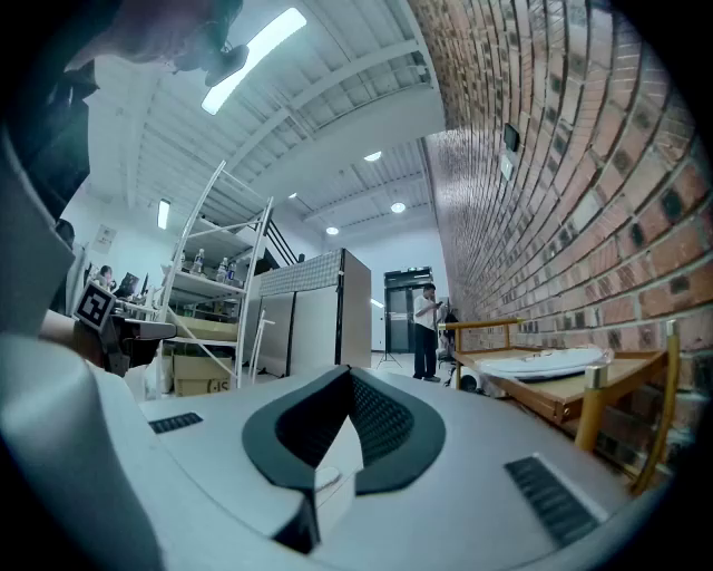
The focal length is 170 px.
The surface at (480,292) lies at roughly 138.6 cm from the camera.
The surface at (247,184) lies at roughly 219.4 cm from the camera.
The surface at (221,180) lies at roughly 107.4 cm from the camera.
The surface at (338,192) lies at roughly 588.5 cm from the camera.
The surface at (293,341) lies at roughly 223.1 cm from the camera.
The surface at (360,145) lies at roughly 144.1 cm from the camera.
